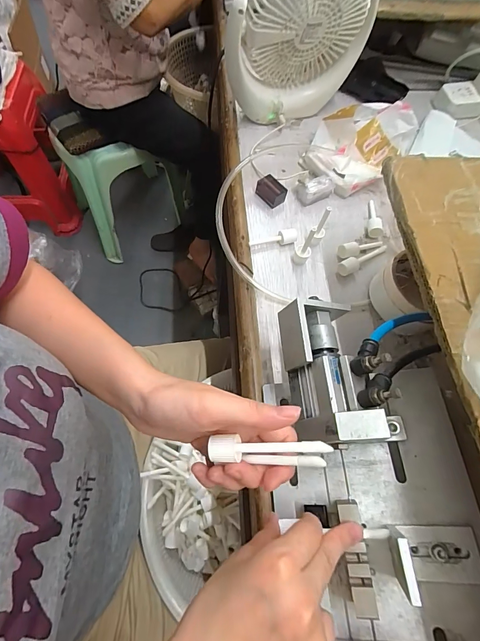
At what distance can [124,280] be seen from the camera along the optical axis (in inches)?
48.44

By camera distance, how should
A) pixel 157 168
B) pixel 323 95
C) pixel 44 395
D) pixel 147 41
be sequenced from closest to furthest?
pixel 44 395
pixel 323 95
pixel 147 41
pixel 157 168

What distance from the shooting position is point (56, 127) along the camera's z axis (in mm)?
859

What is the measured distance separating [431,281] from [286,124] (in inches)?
15.66

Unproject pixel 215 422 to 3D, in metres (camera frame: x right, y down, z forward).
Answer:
(-0.017, 0.064, 0.221)

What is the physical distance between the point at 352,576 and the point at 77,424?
229 millimetres

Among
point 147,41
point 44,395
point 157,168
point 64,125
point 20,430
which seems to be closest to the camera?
point 20,430

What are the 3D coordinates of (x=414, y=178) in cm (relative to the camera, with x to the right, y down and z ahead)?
(16.2, -13.6, 32.8)

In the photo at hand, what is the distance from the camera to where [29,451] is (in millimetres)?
196

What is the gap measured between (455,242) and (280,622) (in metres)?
0.298

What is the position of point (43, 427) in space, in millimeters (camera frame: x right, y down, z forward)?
(-126, 67, 212)

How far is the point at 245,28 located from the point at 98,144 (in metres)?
0.582

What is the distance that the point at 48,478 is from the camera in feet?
0.684

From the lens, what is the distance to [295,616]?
192mm

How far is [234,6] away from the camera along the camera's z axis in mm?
400

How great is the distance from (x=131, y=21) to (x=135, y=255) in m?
0.783

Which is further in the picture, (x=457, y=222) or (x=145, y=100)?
(x=145, y=100)

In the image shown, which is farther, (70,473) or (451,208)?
(451,208)

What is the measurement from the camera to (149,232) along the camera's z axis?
1320 millimetres

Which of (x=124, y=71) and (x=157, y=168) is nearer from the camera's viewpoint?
(x=124, y=71)

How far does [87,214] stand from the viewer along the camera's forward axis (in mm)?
1253

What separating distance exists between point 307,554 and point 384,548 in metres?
0.110

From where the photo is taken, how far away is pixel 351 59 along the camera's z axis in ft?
1.633
